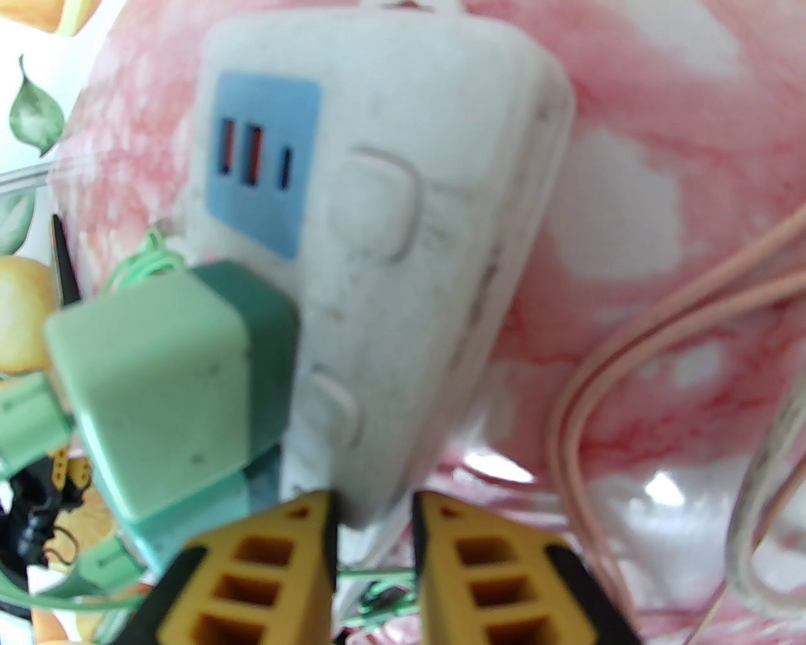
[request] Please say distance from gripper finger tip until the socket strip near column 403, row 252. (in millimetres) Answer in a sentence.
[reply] From the end effector fingertips to the socket strip near column 403, row 252 it is 64 millimetres.
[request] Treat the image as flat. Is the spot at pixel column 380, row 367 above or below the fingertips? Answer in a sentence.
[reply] The spot at pixel column 380, row 367 appears above the fingertips in the image.
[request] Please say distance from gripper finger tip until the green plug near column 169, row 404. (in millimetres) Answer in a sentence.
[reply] From the end effector fingertips to the green plug near column 169, row 404 it is 56 millimetres.
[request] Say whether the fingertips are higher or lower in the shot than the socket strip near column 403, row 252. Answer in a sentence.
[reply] In the shot, the fingertips appear lower than the socket strip near column 403, row 252.
